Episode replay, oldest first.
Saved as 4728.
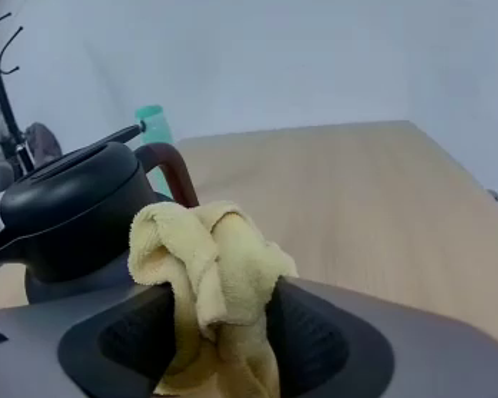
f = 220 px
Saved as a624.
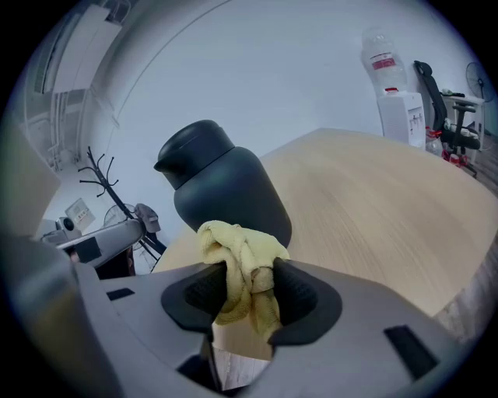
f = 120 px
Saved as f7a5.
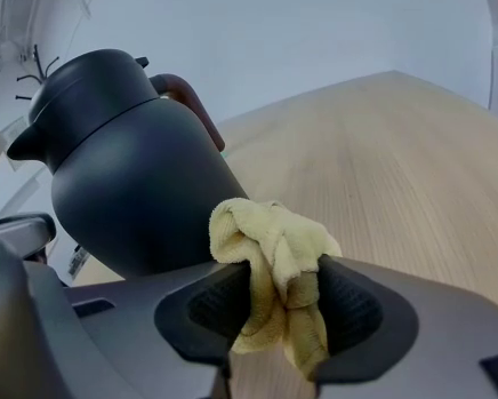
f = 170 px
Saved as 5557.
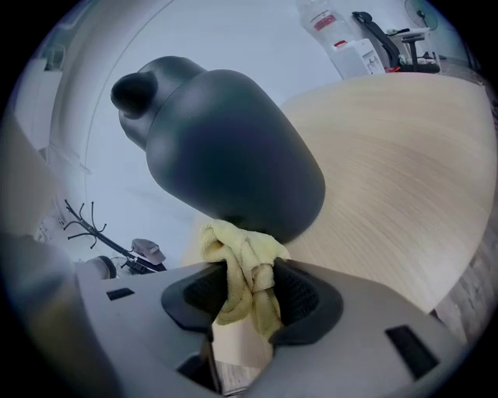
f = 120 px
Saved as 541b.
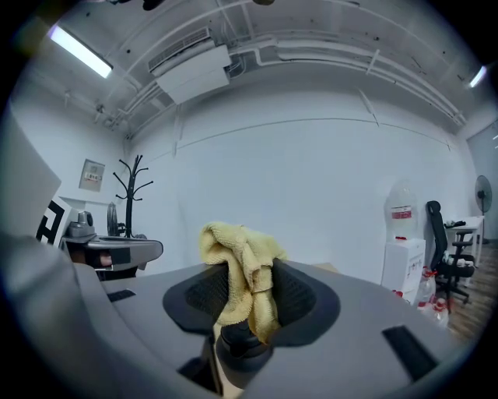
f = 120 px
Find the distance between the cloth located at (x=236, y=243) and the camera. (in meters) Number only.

0.095

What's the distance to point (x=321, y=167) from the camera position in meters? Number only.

1.010

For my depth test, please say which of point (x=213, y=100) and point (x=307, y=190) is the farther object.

point (x=213, y=100)

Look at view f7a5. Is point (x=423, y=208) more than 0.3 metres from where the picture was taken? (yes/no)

No

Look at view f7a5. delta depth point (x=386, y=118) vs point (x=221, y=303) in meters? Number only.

0.181

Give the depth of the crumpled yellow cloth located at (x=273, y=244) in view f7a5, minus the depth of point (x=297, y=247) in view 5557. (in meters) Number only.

-0.037

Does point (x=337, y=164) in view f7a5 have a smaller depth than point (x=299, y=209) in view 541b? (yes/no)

Yes

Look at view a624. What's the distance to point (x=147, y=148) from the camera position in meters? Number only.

1.010

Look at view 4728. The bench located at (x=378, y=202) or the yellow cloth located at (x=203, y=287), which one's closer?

yellow cloth

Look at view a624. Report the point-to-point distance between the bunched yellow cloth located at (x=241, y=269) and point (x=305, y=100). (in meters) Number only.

1.069

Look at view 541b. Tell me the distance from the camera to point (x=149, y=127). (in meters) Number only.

1.929

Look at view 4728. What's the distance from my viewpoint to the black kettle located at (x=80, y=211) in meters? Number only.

0.085

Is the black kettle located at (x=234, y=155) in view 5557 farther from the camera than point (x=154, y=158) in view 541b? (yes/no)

No

